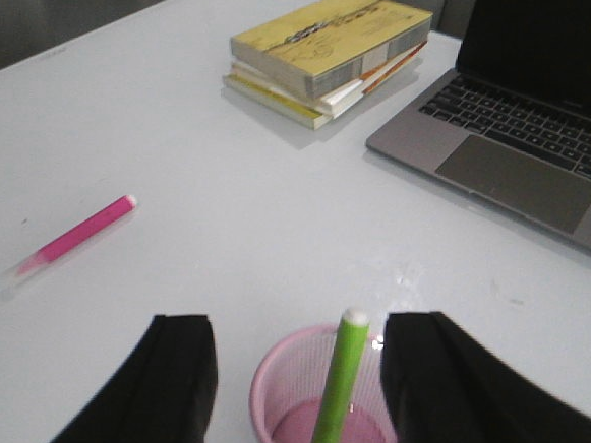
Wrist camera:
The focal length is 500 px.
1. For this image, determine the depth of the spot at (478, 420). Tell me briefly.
The z-distance from the camera to the spot at (478, 420) is 8 centimeters.
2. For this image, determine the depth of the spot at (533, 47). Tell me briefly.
The z-distance from the camera to the spot at (533, 47) is 59 centimeters.
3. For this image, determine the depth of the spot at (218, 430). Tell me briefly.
The z-distance from the camera to the spot at (218, 430) is 35 centimeters.
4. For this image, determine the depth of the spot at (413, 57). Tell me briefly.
The z-distance from the camera to the spot at (413, 57) is 67 centimeters.
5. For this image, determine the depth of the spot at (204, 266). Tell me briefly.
The z-distance from the camera to the spot at (204, 266) is 44 centimeters.
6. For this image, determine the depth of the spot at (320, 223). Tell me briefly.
The z-distance from the camera to the spot at (320, 223) is 48 centimeters.
